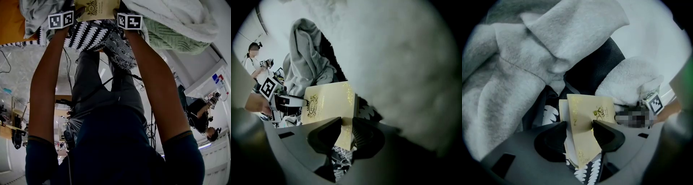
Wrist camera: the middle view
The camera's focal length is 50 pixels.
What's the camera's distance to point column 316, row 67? 23.7 cm.
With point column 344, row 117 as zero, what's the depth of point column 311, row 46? 4.7 cm.
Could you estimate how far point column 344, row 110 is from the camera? 11.4 cm.
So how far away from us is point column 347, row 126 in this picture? 10.0 cm.
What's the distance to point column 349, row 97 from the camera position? 11.7 cm.
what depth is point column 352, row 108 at 10.9 cm.
